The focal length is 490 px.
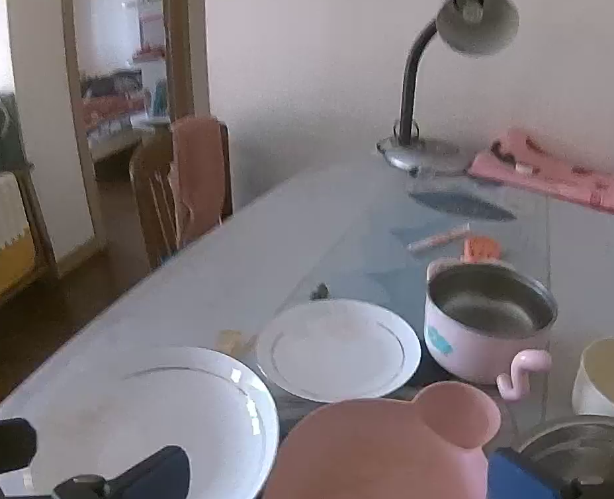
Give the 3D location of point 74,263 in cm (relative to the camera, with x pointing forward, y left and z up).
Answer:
(223.6, 114.2, -2.9)

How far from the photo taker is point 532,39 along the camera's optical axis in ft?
3.25

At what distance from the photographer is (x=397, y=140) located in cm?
105.9

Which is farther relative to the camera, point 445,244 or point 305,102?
point 305,102

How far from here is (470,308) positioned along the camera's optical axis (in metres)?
0.48

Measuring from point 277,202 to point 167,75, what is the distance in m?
2.42

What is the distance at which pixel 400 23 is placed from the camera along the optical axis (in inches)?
43.61

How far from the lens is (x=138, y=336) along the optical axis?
51.2 centimetres

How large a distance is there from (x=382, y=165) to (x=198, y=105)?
220.8 cm

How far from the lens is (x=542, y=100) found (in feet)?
3.41

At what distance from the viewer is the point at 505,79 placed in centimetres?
106.1

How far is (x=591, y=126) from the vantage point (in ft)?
3.31

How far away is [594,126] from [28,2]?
2.15m

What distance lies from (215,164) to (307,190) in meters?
0.55

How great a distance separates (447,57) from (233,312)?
0.88m

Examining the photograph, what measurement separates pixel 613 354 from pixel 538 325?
81mm

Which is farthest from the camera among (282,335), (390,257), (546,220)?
(546,220)

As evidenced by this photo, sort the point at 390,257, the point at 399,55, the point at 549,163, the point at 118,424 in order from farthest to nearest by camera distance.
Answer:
the point at 399,55
the point at 549,163
the point at 390,257
the point at 118,424

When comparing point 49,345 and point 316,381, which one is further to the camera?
point 49,345

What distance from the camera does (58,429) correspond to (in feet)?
1.28

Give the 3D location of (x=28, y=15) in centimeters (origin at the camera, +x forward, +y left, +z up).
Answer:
(171.9, 120.1, 106.8)

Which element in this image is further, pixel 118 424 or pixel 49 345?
pixel 49 345

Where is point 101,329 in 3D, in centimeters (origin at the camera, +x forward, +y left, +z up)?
(52.6, 23.7, -8.4)
